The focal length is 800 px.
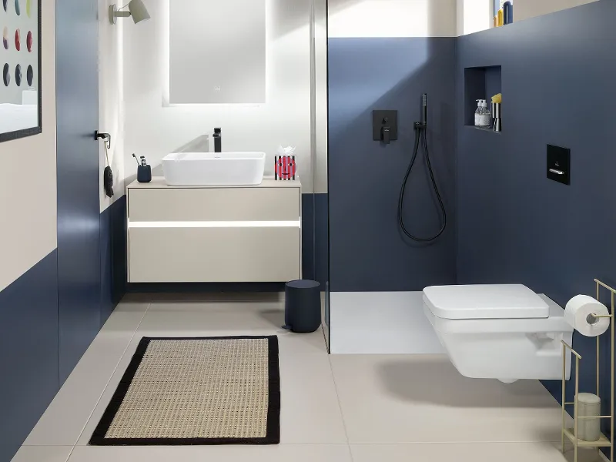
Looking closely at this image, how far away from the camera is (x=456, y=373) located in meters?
3.76

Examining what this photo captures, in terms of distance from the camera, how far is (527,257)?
3.65 meters

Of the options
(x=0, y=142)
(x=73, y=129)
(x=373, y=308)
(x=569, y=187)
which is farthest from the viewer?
(x=373, y=308)

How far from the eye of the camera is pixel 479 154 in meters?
4.59

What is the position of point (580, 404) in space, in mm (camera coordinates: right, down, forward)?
(945, 603, 2766)

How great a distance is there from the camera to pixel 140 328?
4512 millimetres

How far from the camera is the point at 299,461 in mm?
2838

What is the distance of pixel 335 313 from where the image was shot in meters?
4.92

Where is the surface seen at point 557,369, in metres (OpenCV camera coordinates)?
(0.99, 0.55, 3.17)

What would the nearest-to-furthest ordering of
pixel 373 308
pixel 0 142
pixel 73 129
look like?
1. pixel 0 142
2. pixel 73 129
3. pixel 373 308

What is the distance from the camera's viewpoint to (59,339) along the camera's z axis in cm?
347

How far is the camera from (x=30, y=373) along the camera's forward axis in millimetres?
3027

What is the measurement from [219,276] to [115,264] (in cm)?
65

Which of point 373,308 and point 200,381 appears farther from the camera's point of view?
point 373,308

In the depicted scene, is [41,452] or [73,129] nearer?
[41,452]

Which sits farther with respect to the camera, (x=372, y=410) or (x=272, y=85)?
(x=272, y=85)

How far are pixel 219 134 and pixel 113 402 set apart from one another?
2.18 meters

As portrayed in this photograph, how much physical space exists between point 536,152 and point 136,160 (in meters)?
2.54

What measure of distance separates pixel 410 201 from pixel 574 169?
2.19 m

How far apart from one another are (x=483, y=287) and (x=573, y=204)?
56 centimetres

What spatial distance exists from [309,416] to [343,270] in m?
2.16

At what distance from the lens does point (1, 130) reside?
258 centimetres

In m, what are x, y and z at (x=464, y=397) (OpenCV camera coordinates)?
(0.68, 0.72, 3.45)
